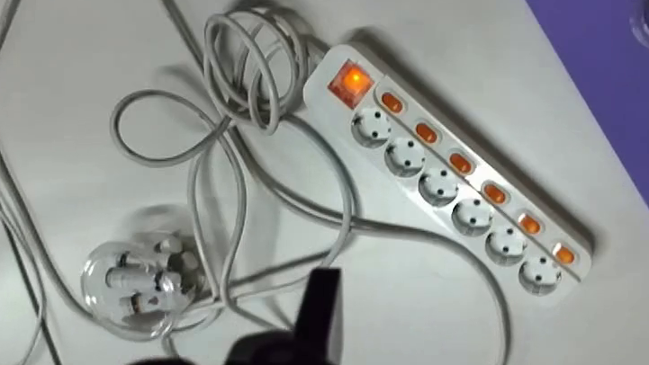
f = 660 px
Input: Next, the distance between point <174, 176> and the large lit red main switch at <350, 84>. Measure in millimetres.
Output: It's about 255 mm.
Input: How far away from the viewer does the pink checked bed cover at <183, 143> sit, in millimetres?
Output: I don't see any pink checked bed cover in this image.
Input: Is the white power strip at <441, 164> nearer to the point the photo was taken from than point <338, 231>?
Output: yes
